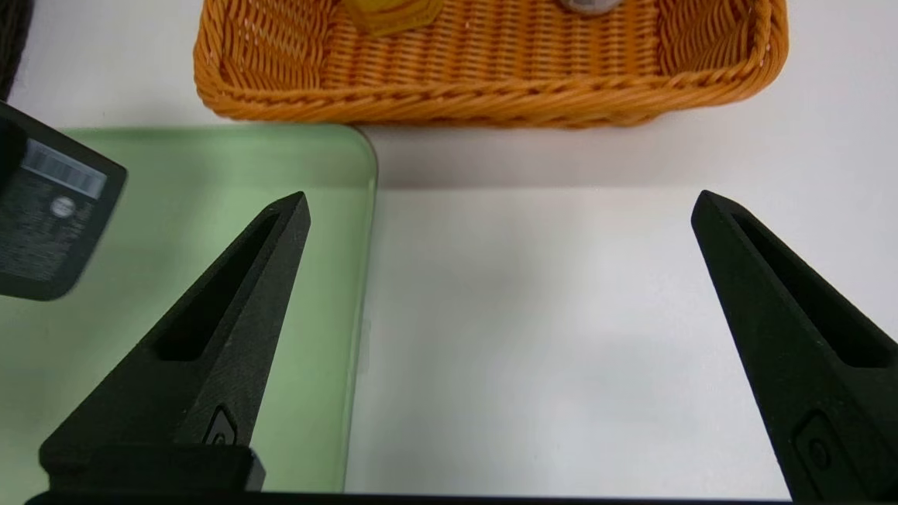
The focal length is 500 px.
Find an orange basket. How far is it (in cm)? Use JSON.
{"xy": [515, 62], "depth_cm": 33.1}
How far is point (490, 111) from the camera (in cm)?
24.4
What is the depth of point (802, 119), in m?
0.304
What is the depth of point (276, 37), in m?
0.316
